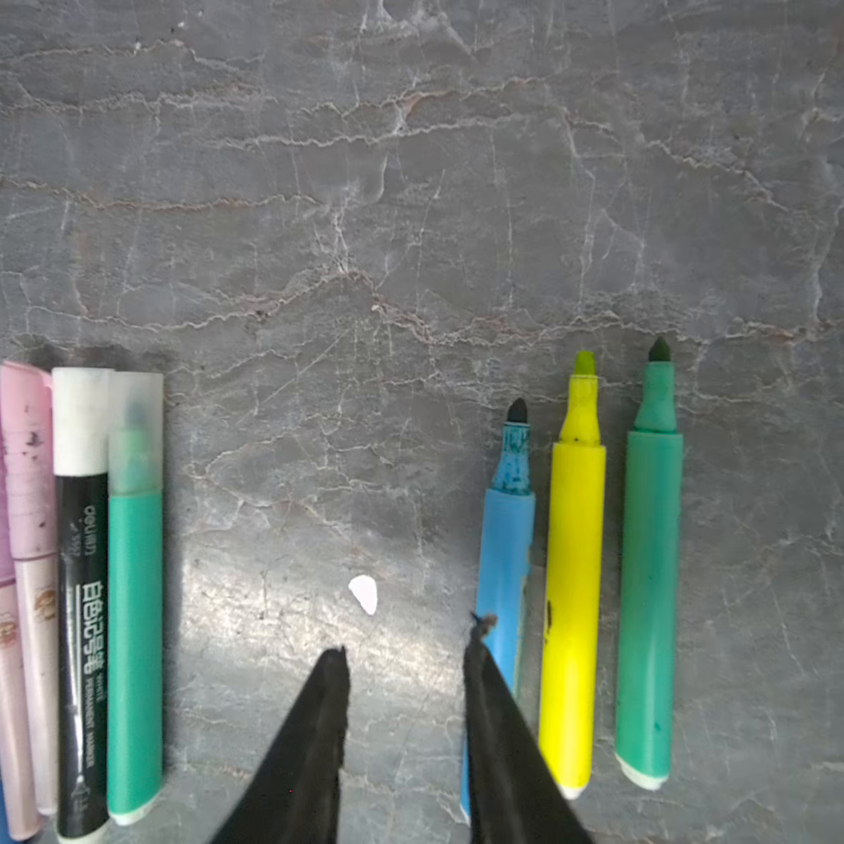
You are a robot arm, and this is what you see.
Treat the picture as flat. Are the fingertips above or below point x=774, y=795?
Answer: above
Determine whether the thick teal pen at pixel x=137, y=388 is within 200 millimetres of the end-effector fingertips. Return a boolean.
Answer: true
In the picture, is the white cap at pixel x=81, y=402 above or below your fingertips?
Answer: above
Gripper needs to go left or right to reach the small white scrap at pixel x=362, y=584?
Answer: left
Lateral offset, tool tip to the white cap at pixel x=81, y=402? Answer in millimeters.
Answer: 95 millimetres left
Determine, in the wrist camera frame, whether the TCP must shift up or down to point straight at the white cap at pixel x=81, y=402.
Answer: up
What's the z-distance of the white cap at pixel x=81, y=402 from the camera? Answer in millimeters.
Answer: approximately 145 millimetres
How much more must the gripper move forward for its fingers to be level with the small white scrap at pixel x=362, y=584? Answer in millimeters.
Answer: approximately 53 millimetres
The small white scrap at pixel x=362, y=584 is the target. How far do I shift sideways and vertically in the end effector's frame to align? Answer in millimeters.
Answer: 11 millimetres left, 31 millimetres down
